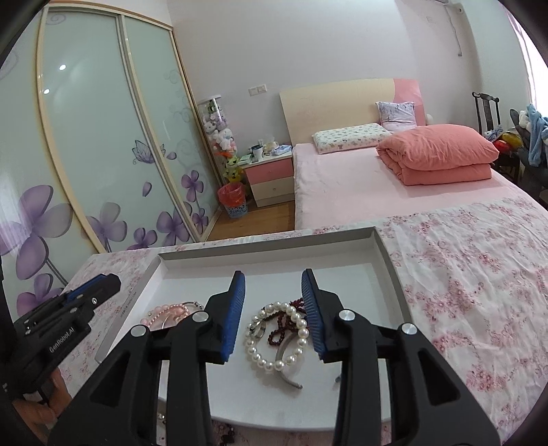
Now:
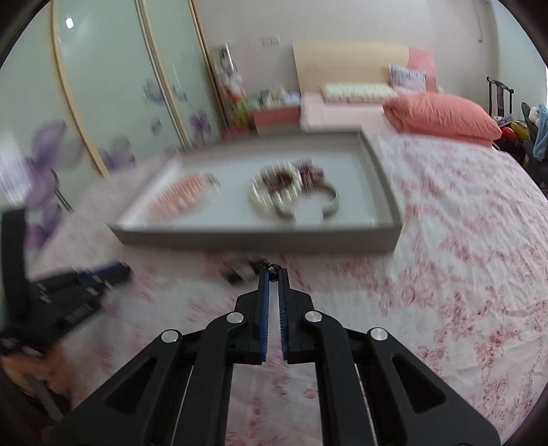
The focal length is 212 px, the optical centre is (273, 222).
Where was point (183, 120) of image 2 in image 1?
[175, 181]
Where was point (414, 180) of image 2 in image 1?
[440, 292]
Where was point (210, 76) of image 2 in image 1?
[199, 132]
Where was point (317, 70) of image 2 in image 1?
[306, 118]
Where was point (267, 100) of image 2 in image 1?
[259, 155]
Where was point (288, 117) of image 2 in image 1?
[282, 171]
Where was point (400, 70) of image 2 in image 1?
[388, 106]
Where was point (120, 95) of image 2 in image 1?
[107, 156]
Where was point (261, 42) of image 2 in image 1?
[248, 93]
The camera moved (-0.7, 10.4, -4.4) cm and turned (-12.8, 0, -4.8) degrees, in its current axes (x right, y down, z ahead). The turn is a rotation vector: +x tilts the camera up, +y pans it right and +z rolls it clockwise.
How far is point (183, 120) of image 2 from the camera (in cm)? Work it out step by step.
Same point in image 1: (175, 181)
Lens distortion: too large to triangulate
Depth ≈ 144.5 cm
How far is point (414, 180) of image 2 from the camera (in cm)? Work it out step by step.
Same point in image 1: (440, 292)
Lens distortion: too large to triangulate
Depth ≈ 21.8 cm
